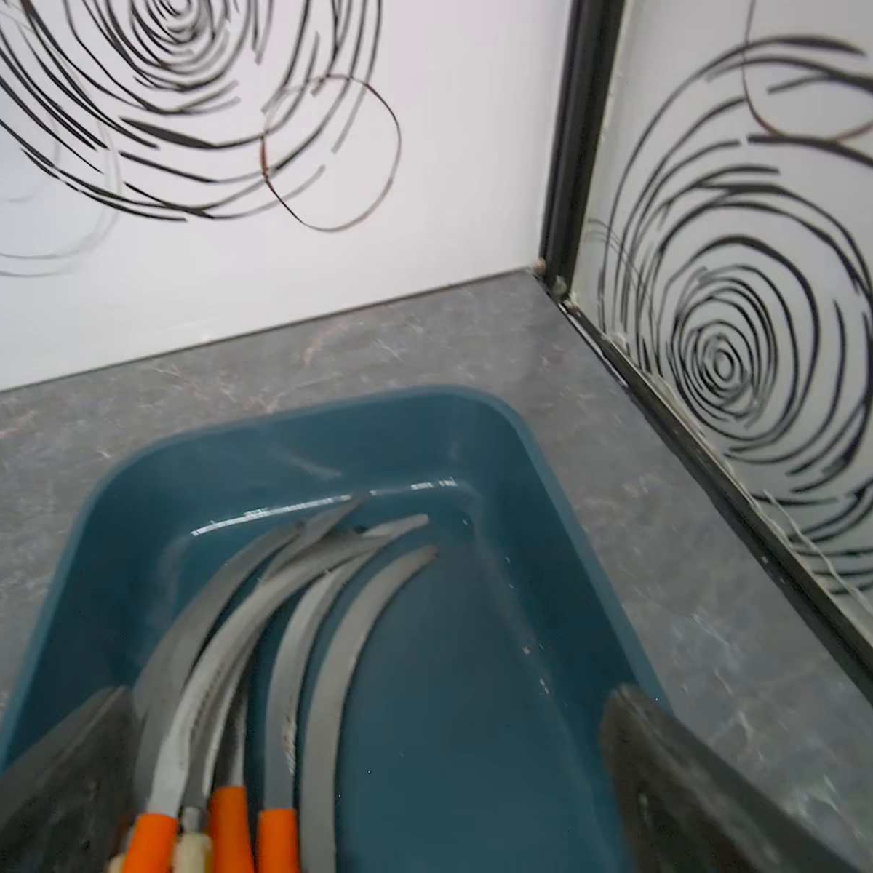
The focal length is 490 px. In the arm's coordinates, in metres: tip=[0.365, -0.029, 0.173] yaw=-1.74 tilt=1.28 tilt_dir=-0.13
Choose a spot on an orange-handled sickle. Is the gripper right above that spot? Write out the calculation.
Orange-handled sickle: at (156, 828)
Going straight down, the gripper lands at: (424, 859)
Gap right in the image ≈ -0.097 m
Gap up in the image ≈ 0.004 m
Image right, in the arm's axes = (cos(yaw), sin(yaw)) = (cos(-1.74), sin(-1.74)) = (-0.168, -0.986)
Image up, in the arm's axes = (-sin(yaw), cos(yaw)) = (0.986, -0.168)
Move = gap right × image right + gap up × image up = -0.097 × (-0.168, -0.986) + 0.004 × (0.986, -0.168) = (0.020, 0.095) m
Goal = tip + move = (0.365, -0.029) + (0.020, 0.095) = (0.385, 0.066) m
Length of the move = √(0.020² + 0.095²) = 0.097 m
Lined up (within 0.02 m)? 0.097 ≥ 0.02, so no
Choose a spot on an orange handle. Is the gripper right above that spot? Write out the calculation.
Orange handle: at (277, 823)
Going straight down, the gripper lands at: (424, 859)
Gap right in the image ≈ -0.060 m
Gap up in the image ≈ 0.010 m
Image right, in the arm's axes = (cos(yaw), sin(yaw)) = (cos(-1.74), sin(-1.74)) = (-0.168, -0.986)
Image up, in the arm's axes = (-sin(yaw), cos(yaw)) = (0.986, -0.168)
Move = gap right × image right + gap up × image up = -0.060 × (-0.168, -0.986) + 0.010 × (0.986, -0.168) = (0.020, 0.057) m
Goal = tip + move = (0.365, -0.029) + (0.020, 0.057) = (0.385, 0.028) m
Length of the move = √(0.020² + 0.057²) = 0.060 m
Lined up (within 0.02 m)? 0.060 ≥ 0.02, so no
